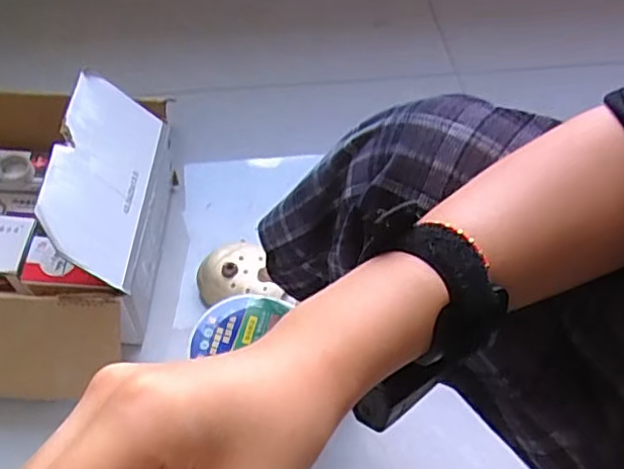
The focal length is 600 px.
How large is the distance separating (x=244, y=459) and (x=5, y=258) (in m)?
0.65

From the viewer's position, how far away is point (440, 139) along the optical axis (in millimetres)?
331

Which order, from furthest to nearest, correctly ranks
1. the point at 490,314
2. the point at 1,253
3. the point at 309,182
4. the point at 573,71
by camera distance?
the point at 573,71 → the point at 1,253 → the point at 309,182 → the point at 490,314

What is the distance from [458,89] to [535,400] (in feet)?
2.76

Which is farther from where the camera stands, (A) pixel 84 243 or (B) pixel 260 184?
(B) pixel 260 184

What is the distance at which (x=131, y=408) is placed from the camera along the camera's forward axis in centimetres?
15.3

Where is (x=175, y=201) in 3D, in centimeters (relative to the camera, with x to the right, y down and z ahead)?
(-20.0, -4.7, 86.9)

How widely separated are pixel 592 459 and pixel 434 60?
79.1cm

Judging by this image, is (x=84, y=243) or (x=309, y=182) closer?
(x=309, y=182)

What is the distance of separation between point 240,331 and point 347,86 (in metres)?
0.58

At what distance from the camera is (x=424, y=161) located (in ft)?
1.08

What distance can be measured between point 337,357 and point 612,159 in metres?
0.15

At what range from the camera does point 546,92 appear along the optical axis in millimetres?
1098

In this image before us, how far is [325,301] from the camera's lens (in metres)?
0.23

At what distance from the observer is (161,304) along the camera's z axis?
33.00 inches

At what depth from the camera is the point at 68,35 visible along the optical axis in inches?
49.50

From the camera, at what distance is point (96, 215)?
0.62m

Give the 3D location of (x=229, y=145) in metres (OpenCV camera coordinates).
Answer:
(-0.164, -0.176, 1.194)

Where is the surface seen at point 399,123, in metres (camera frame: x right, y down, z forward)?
(0.049, -0.062, 0.351)

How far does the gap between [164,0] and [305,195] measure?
0.88 meters

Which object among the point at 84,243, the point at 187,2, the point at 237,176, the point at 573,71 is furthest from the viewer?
the point at 187,2

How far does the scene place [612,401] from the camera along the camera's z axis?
31.9cm

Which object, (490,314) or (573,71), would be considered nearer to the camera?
(490,314)
